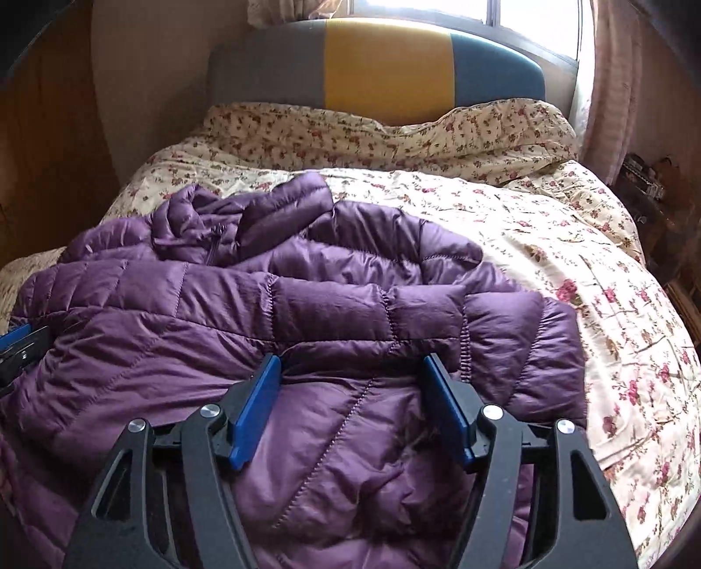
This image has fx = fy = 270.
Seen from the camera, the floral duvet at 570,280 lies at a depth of 18.8 cm.
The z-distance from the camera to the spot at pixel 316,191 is 20.3 cm.
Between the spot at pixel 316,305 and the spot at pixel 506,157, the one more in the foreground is the spot at pixel 316,305.
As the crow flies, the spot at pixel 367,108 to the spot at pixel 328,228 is 63.5 cm.
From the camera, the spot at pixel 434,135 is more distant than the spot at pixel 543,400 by 50.1 cm.
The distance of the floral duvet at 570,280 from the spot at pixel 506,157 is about 64.5 cm.
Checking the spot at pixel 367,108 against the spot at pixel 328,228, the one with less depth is the spot at pixel 328,228.
